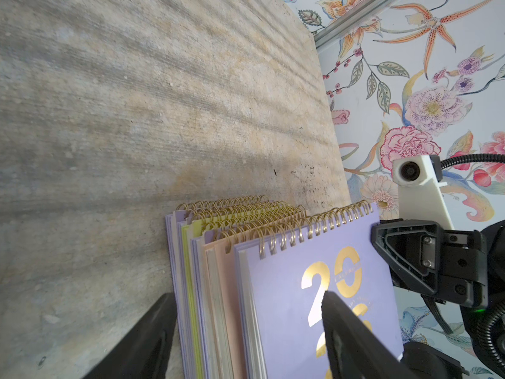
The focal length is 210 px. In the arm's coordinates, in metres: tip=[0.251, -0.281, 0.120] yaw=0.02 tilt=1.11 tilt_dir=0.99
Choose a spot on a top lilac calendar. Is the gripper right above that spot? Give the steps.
Top lilac calendar: pixel (311, 262)
Where the gripper would land: (143, 290)
Gap right in the picture ~ 0.070 m
Gap up in the picture ~ 0.019 m
Picture right, in the arm's axes = (cos(yaw), sin(yaw)) = (cos(0.02), sin(0.02)) = (1.000, 0.020)
Picture up, in the arm's axes = (-sin(yaw), cos(yaw)) = (-0.020, 1.000)
Move = gap right * picture right + gap up * picture up = 0.070 * (1.000, 0.020) + 0.019 * (-0.020, 1.000) = (0.070, 0.020) m
New position = tip + move = (0.251, -0.281) + (0.070, 0.020) = (0.321, -0.261) m
Length of the move = sqrt(0.070**2 + 0.020**2) = 0.073 m
Lined up (within 0.02 m)? 0.073 >= 0.02, so no
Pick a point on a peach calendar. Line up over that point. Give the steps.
Peach calendar: pixel (225, 279)
Where the gripper would land: (143, 290)
Gap right in the picture ~ 0.023 m
Gap up in the picture ~ 0.009 m
Picture right, in the arm's axes = (cos(yaw), sin(yaw)) = (cos(0.02), sin(0.02)) = (1.000, 0.020)
Picture up, in the arm's axes = (-sin(yaw), cos(yaw)) = (-0.020, 1.000)
Move = gap right * picture right + gap up * picture up = 0.023 * (1.000, 0.020) + 0.009 * (-0.020, 1.000) = (0.023, 0.009) m
New position = tip + move = (0.251, -0.281) + (0.023, 0.009) = (0.274, -0.272) m
Length of the move = sqrt(0.023**2 + 0.009**2) = 0.025 m
Lined up already (within 0.02 m)? 0.025 >= 0.02, so no
